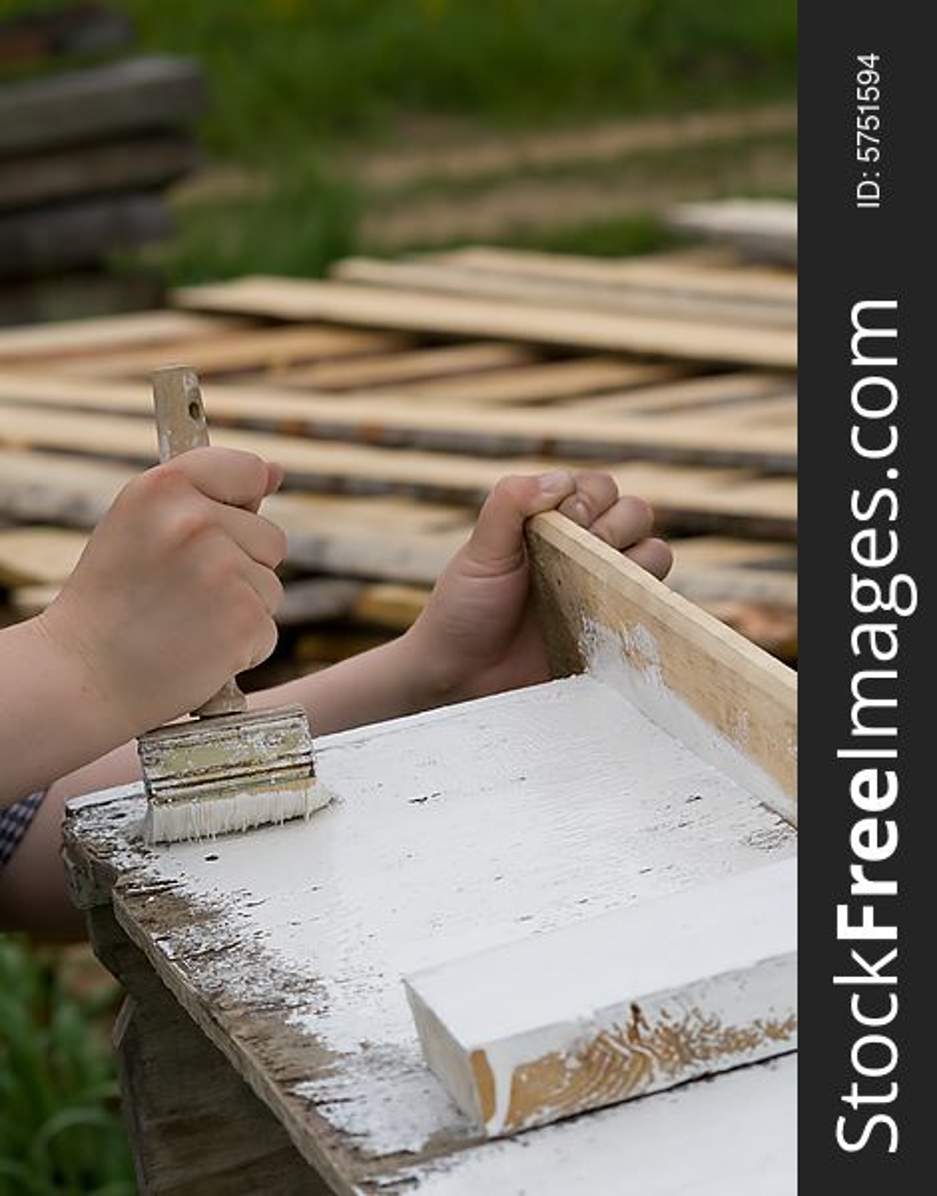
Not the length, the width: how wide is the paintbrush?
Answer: The paintbrush is approximately 0.08 m in width.
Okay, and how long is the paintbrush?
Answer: The longest visible dimension of the paintbrush is 0.22 m.
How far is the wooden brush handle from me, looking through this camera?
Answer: In this image, the depth of the wooden brush handle is roughly 1.69 m.
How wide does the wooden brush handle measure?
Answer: To grasp the wooden brush handle, the gripper must open about 0.02 m.
